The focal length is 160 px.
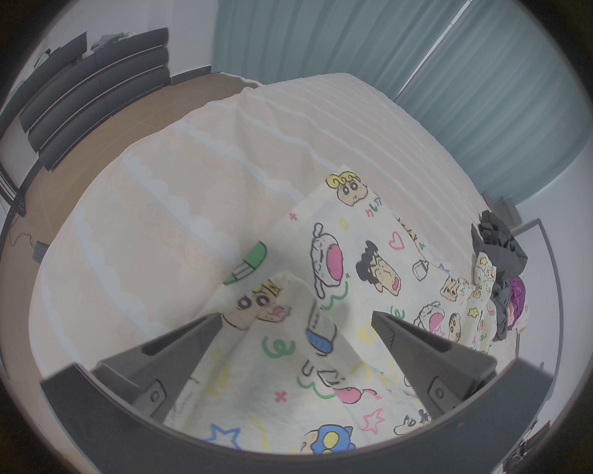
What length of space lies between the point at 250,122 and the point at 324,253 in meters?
0.188

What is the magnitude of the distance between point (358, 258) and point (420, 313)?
0.098m

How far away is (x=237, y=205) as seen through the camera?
12.7 cm

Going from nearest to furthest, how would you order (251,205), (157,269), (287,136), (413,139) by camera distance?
(157,269)
(251,205)
(287,136)
(413,139)

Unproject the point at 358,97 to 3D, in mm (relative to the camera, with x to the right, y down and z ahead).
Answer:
(207, -463, 407)

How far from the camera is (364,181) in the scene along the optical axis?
0.646 ft

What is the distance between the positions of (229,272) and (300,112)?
10.73 inches

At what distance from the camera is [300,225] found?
0.438 feet

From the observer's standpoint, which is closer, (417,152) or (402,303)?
(402,303)

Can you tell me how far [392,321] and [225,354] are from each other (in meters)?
0.096

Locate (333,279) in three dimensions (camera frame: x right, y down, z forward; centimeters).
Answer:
(3.1, 3.4, 12.6)

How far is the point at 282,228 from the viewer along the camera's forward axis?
4.95 inches

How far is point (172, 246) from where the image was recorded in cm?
9.8

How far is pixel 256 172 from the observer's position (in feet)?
0.482

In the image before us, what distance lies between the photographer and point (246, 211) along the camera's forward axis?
12.7 centimetres

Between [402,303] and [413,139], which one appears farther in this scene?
[413,139]

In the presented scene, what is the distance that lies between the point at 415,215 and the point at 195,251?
0.922 feet

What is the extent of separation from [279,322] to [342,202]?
125mm

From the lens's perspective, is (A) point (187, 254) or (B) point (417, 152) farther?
(B) point (417, 152)

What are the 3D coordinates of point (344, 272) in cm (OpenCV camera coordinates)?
(4.2, 3.0, 13.2)

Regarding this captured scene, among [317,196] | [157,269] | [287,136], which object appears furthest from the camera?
[287,136]

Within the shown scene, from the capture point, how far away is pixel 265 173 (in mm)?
149

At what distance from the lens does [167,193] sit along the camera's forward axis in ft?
0.366
